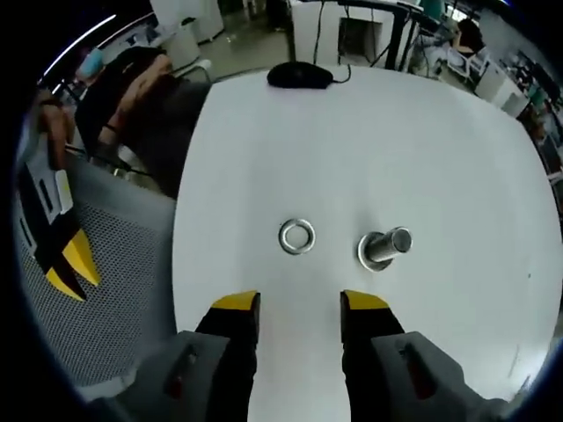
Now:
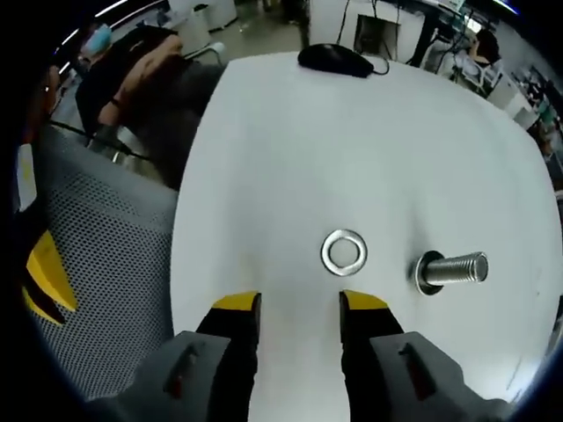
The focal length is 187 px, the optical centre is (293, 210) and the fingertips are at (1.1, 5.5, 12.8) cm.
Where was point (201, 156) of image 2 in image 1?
[193, 170]
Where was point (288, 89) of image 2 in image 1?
[257, 108]
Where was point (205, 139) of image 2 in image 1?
[195, 155]
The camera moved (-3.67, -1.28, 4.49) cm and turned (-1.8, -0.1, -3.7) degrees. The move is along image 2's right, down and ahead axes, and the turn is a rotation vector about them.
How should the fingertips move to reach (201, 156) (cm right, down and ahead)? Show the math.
In image 1: (193, 170)
Lens distortion: too large to triangulate
Estimated depth ≈ 17.3 cm
Right of the camera ≈ -9.8 cm
Down from the camera ≈ -5.6 cm
Offset = (right, down, depth) - fingertips = (-9.8, -5.6, 17.3) - (1.1, 5.5, 12.8) = (-10.9, -11.1, 4.5) cm
Is that point where the fingertips would close? no
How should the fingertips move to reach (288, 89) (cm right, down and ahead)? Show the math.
In image 1: (257, 108)
Lens distortion: too large to triangulate
Estimated depth ≈ 20.0 cm
Right of the camera ≈ -0.7 cm
Down from the camera ≈ -15.3 cm
Offset = (right, down, depth) - fingertips = (-0.7, -15.3, 20.0) - (1.1, 5.5, 12.8) = (-1.8, -20.8, 7.2) cm
Is that point where the fingertips would close? no
